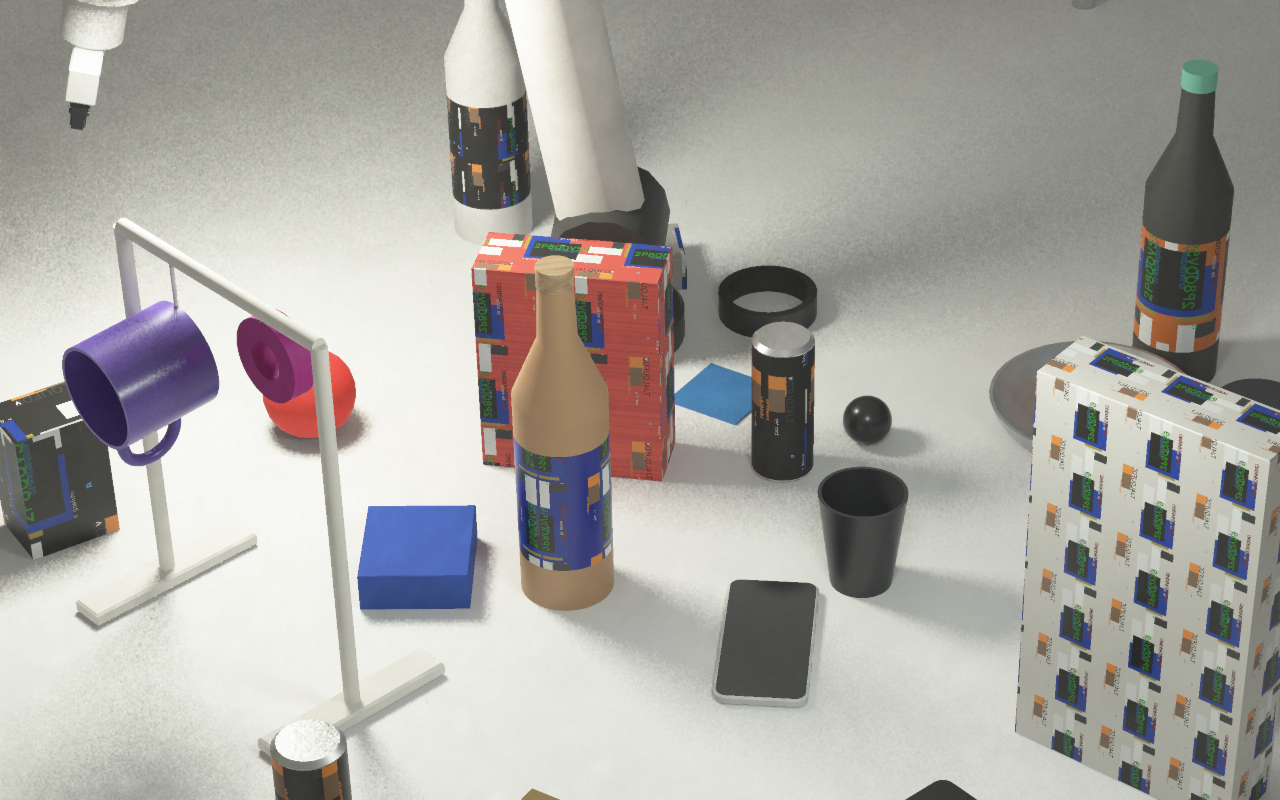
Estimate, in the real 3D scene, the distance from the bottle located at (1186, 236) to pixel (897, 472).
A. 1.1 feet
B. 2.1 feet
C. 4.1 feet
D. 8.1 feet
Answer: A
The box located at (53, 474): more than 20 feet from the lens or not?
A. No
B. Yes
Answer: A
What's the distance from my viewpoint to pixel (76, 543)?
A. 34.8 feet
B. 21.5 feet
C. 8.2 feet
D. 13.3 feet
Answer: C
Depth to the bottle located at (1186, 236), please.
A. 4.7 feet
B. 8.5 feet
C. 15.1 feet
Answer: B
